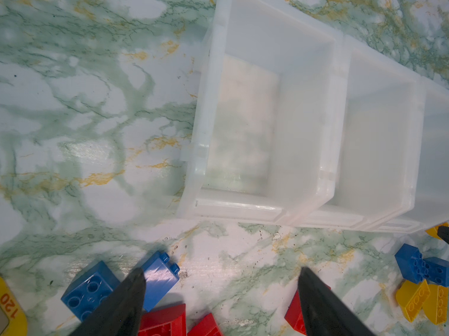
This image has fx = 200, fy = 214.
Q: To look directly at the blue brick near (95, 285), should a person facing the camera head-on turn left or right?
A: right
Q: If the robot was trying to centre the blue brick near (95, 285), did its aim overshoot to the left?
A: no
